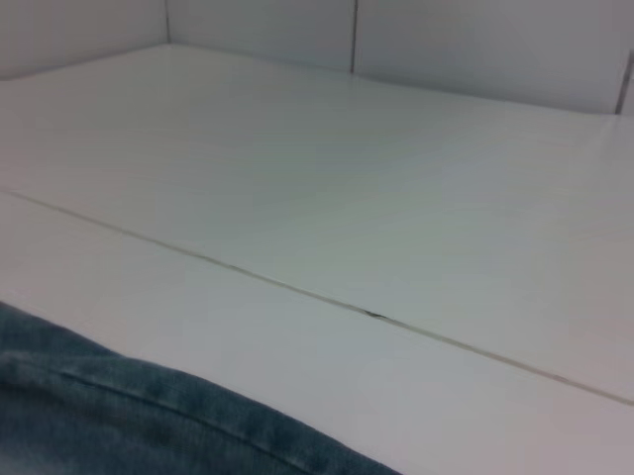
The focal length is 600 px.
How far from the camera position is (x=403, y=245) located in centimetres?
46.8

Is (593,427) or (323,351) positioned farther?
(323,351)

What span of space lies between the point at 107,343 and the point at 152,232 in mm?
141

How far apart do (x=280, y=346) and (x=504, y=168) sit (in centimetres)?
35.9

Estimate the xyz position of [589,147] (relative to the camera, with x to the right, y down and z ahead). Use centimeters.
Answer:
(29.5, -10.1, 67.2)

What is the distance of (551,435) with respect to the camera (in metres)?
0.300

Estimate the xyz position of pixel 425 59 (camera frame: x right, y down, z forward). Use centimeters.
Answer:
(14.7, -25.9, 86.9)

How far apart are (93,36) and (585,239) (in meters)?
0.798

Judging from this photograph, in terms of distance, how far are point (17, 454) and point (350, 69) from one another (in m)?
0.768

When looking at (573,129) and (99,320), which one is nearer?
(99,320)

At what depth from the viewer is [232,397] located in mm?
288

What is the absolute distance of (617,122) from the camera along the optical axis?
75.5 cm

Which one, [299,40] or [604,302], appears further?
[299,40]

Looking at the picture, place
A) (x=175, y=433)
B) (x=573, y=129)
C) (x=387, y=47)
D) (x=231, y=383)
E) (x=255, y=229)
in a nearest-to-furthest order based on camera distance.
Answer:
(x=175, y=433)
(x=231, y=383)
(x=255, y=229)
(x=573, y=129)
(x=387, y=47)

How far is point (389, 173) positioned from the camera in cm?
59.5

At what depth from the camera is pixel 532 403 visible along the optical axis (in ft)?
1.048

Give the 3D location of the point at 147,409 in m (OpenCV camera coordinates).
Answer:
(-0.084, 0.081, 0.287)

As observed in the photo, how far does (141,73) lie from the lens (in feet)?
2.947

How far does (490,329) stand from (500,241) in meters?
0.120

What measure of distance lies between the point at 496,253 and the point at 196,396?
26.7 centimetres

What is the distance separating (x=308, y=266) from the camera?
1.430ft

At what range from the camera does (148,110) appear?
0.751m

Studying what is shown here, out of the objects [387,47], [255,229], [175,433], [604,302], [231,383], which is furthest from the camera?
[387,47]
